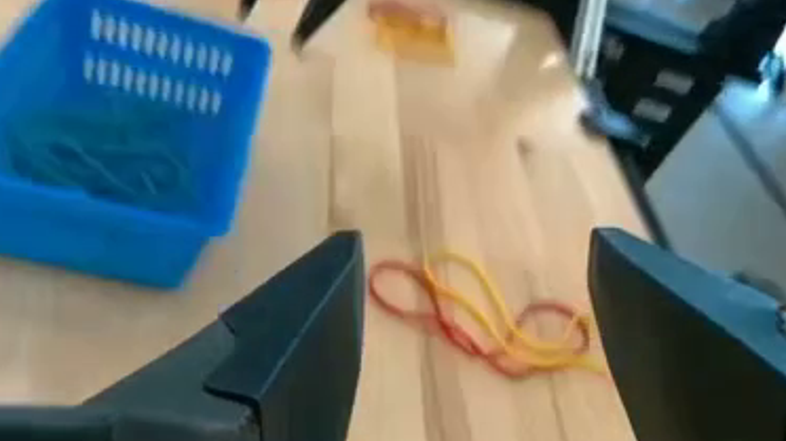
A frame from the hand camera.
how far left-right is the blue basket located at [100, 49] relative to the hand
Answer in cm. Just the number. Use signs: + is right. -17.7
In the direction the gripper is pointing, how far off is the blue basket? Answer in cm. Just the number. 26.6
